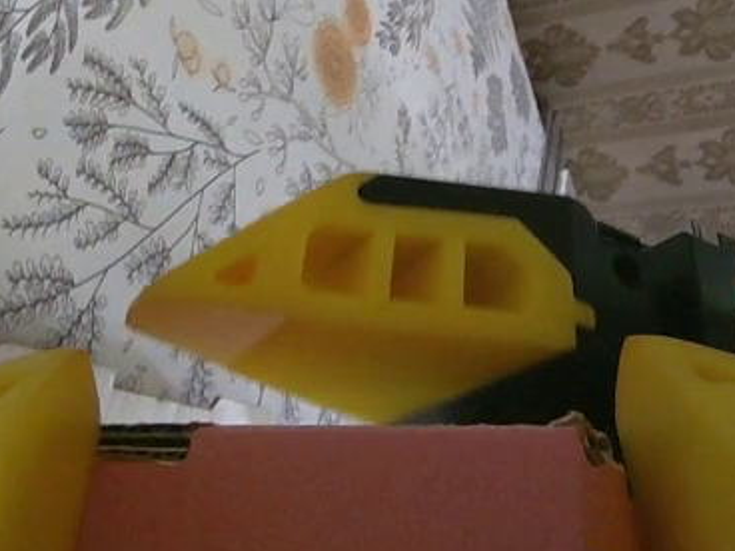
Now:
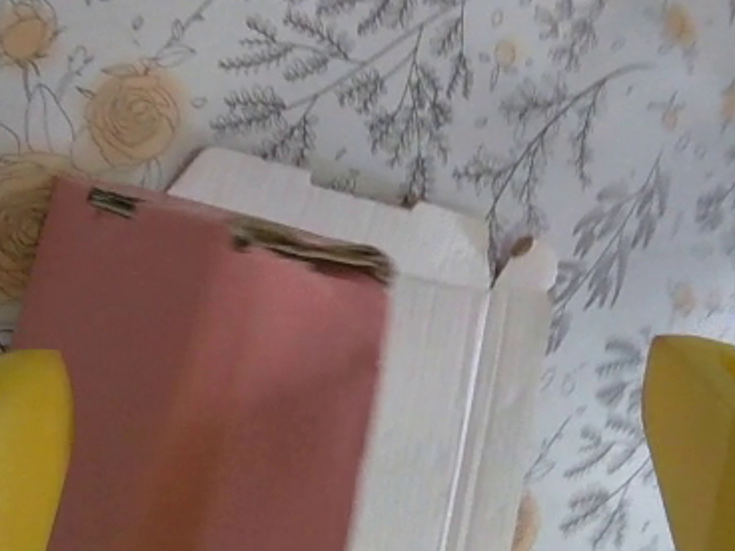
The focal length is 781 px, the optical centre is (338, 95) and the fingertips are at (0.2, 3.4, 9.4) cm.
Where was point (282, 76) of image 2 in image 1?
[72, 243]
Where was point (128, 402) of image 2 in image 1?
out of view
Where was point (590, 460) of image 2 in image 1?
out of view
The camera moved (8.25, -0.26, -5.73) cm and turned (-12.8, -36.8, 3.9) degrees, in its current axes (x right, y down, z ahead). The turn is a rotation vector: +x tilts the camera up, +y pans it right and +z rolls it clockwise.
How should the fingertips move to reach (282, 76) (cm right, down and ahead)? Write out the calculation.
In image 1: (72, 243)
Lens distortion: small
With the camera's turn undone = (72, 243) rotated by (12.8, 36.8, -3.9) degrees = (598, 60)
Disparity in x = 598 − 282 = 316 px
Pixels from centre = 598 − 338 = 260 px
Depth = (focal length × move right − pixels from centre × move ahead) ÷ disparity = (781 × 8.25 − 260 × (-5.73)) ÷ 316 = (6443.25 − (-1489.8)) ÷ 316 = 7933.05 ÷ 316 = 25.1 cm
Right of the camera = (x − centre x) × depth ÷ focal length = (282 − 338) × 25.1 ÷ 781 = -1.8 cm
Down from the camera = (y − centre y) × depth ÷ focal length = (76 − 95) × 25.1 ÷ 781 = -0.6 cm
From the fingertips = (right, down, depth) − fingertips = (-1.8, -0.6, 25.1) − (0.2, 3.4, 9.4) = (-2.0, -4.0, 15.7) cm
If I closed now, would that point be between the fingertips? no
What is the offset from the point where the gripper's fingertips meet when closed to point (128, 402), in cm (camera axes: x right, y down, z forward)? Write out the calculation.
In image 1: out of view, so can't triangulate
Estimated depth ≈ 11.3 cm
Right of the camera = (x − centre x) × depth ÷ focal length = (128 − 338) × 11.3 ÷ 781 = -3.0 cm
Down from the camera = (y − centre y) × depth ÷ focal length = (402 − 95) × 11.3 ÷ 781 = 4.4 cm
From the fingertips = (right, down, depth) − fingertips = (-3.0, 4.4, 11.3) − (0.2, 3.4, 9.4) = (-3.2, 1.0, 1.9) cm
If I closed now, would that point be between the fingertips? maybe
